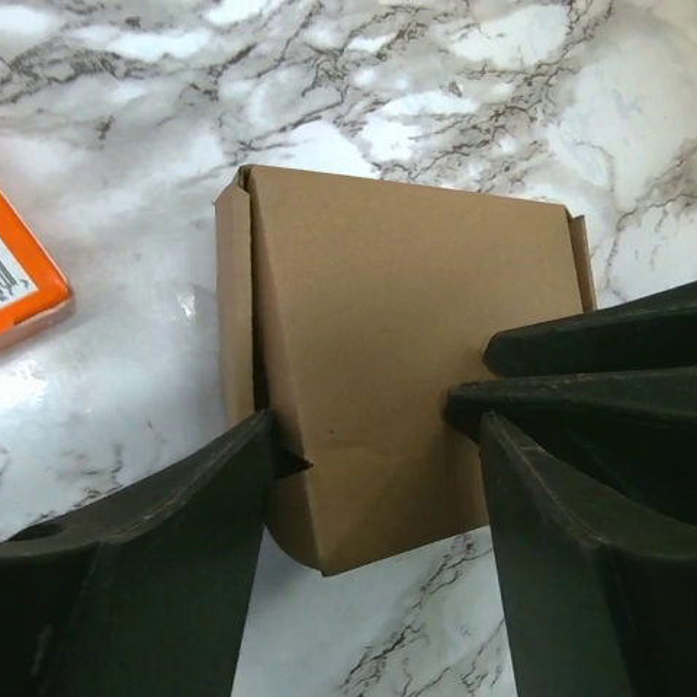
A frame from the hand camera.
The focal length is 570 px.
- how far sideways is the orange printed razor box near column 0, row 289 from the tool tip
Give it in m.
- Roughly 0.085 m to the left for the orange printed razor box near column 0, row 289.
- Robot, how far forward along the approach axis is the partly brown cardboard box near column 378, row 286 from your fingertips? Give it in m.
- Something like 0.039 m.
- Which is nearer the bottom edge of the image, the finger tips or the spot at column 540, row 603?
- The spot at column 540, row 603 is nearer the bottom of the image than the finger tips.
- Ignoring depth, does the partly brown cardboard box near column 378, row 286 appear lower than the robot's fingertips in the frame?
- No.
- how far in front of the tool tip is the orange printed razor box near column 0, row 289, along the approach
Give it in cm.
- Approx. 1.3 cm.
